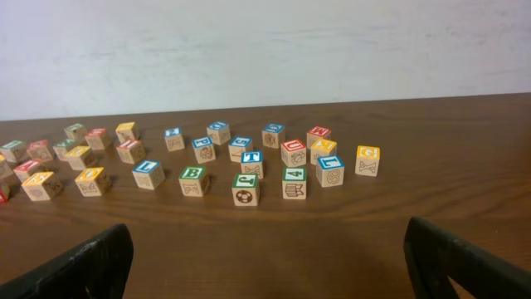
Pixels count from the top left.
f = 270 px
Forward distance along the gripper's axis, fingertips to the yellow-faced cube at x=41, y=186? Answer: 24.6 cm
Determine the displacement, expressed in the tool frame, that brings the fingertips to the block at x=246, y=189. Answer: Left: 2.2 cm, down: 11.5 cm, forward: 21.2 cm
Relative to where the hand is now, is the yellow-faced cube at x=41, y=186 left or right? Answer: Left
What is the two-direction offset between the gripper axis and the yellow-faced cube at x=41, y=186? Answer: Left: 31.4 cm, down: 13.4 cm
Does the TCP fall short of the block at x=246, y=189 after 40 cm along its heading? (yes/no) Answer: No
